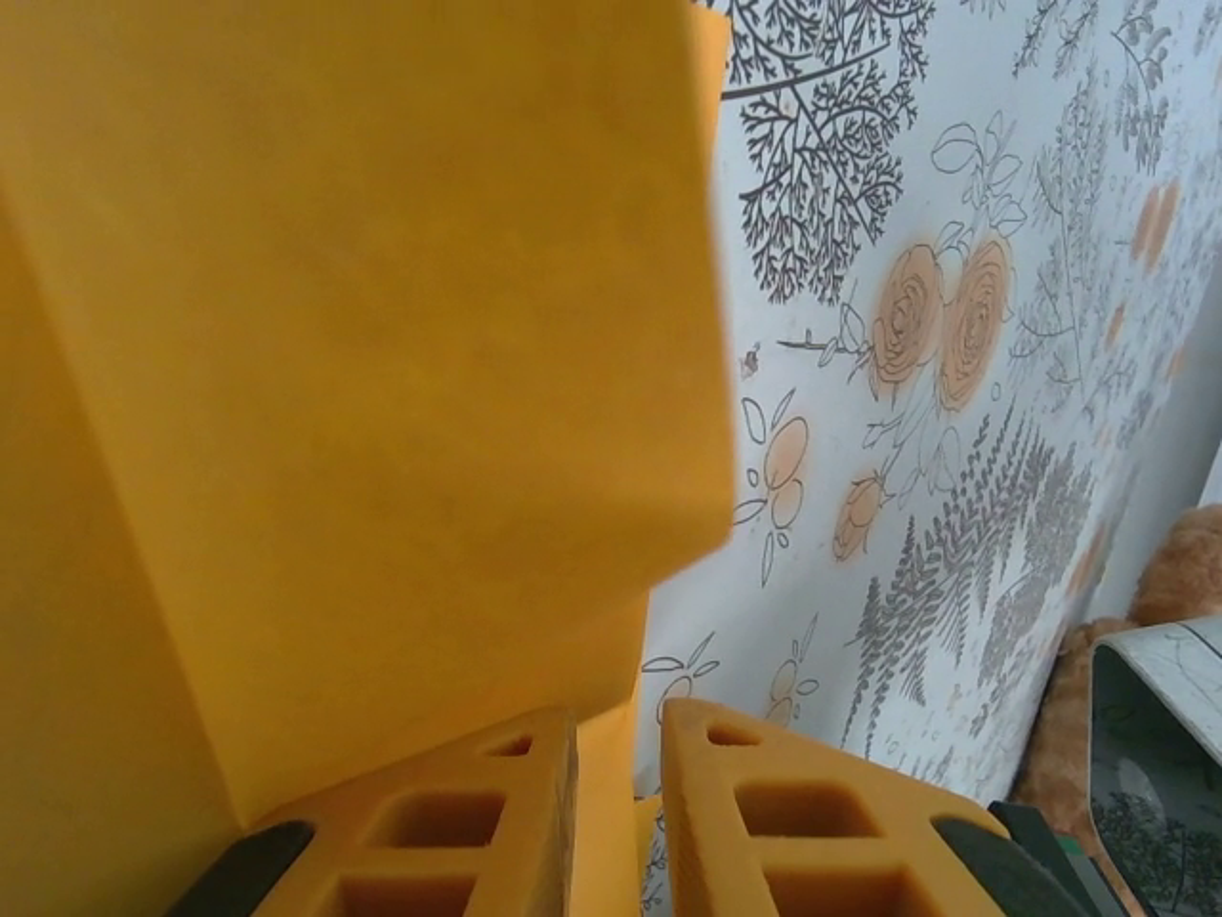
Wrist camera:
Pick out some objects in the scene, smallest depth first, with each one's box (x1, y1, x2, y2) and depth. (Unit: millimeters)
- orange paper sheet: [0, 0, 731, 917], 61 mm
- brown plush toy: [1010, 504, 1222, 917], 446 mm

